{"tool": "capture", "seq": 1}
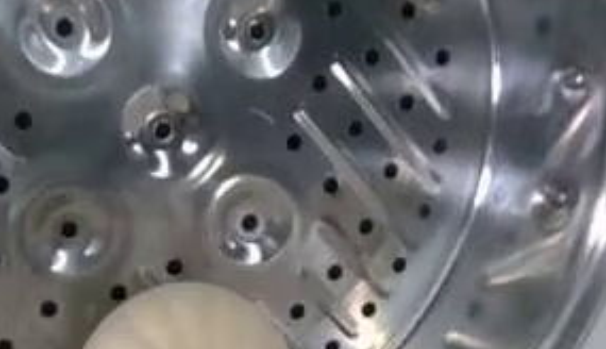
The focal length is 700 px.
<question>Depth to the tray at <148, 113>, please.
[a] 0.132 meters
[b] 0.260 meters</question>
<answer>b</answer>
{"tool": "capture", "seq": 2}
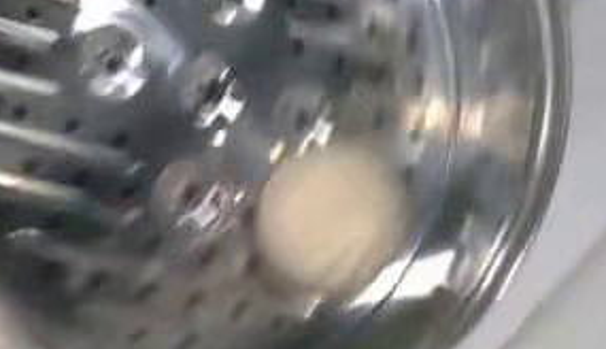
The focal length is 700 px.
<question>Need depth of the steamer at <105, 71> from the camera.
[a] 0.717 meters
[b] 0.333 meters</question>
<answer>b</answer>
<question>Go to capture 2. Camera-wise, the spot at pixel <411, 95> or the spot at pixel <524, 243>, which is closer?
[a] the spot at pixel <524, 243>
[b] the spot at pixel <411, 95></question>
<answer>a</answer>
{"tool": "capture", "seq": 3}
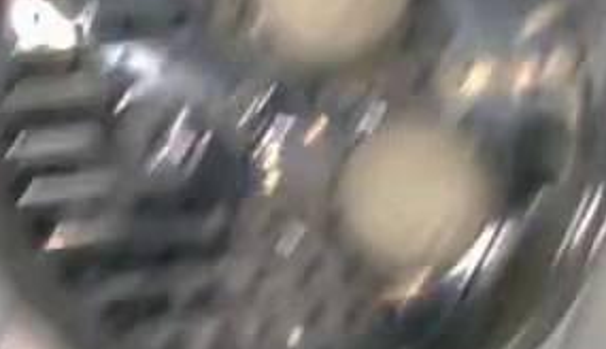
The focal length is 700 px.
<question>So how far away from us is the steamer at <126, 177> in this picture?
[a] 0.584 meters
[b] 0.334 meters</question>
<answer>b</answer>
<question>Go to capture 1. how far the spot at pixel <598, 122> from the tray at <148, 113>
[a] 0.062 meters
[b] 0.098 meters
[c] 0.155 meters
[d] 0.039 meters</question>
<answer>c</answer>
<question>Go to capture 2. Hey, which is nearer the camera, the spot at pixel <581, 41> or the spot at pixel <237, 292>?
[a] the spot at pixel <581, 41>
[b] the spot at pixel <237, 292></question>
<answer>b</answer>
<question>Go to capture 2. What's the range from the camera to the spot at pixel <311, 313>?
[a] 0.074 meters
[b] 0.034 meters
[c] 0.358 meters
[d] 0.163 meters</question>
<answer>c</answer>
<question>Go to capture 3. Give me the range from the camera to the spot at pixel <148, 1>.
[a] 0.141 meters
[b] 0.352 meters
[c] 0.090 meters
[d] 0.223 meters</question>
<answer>b</answer>
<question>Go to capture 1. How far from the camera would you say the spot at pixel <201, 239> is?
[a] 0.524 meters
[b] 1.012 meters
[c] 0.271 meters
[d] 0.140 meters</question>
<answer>c</answer>
